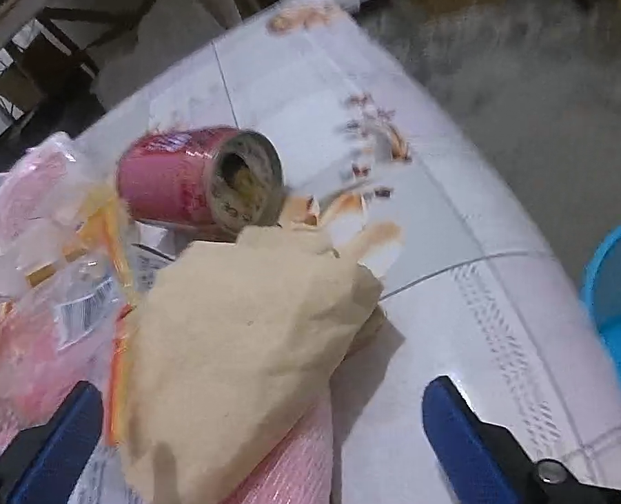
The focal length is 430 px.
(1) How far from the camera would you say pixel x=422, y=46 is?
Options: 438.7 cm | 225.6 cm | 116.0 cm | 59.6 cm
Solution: 116.0 cm
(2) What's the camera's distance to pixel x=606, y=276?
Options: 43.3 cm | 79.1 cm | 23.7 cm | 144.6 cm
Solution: 43.3 cm
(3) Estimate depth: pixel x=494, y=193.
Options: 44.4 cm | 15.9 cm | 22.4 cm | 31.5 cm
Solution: 22.4 cm
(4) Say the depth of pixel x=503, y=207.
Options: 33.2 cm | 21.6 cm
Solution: 21.6 cm
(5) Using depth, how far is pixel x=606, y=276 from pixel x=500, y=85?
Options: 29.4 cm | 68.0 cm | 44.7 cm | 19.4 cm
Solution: 68.0 cm
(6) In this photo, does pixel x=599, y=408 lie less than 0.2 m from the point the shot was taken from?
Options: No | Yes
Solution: Yes
